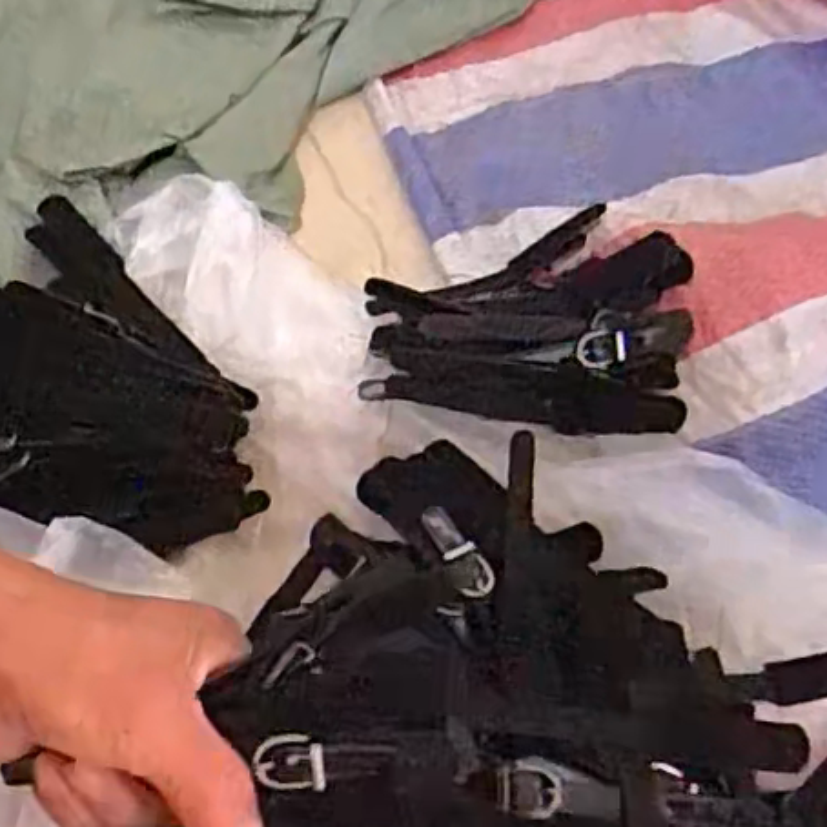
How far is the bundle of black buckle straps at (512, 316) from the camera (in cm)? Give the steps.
Endpoints: (370, 314), (691, 316)
Actual span ≈ 15.1 cm
Span in the image = √((691 - 370)² + (316 - 314)²) = 321 px
Focal length ≈ 1040 px
Distance from the camera = focal length · actual span / span in the image = 1040 · 15.1 / 321 = 48.9 cm
